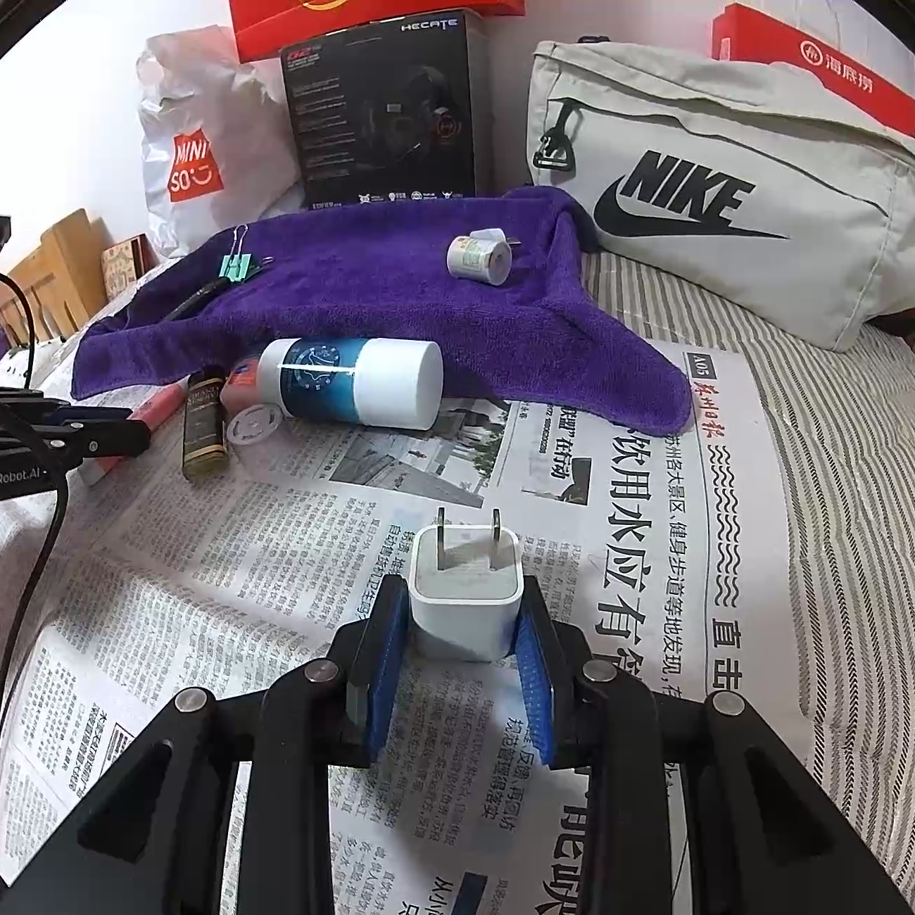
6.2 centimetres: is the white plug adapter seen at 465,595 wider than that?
no
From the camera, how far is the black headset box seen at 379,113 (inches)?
12.6 inches from the camera.
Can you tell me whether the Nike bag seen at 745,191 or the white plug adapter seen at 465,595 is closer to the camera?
The white plug adapter is closer.
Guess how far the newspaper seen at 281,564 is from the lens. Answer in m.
It's 0.137 metres away.
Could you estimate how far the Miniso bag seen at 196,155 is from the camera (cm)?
30.3 centimetres, roughly.
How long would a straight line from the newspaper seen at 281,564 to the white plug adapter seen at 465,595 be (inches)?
Roughly 2.8 inches.
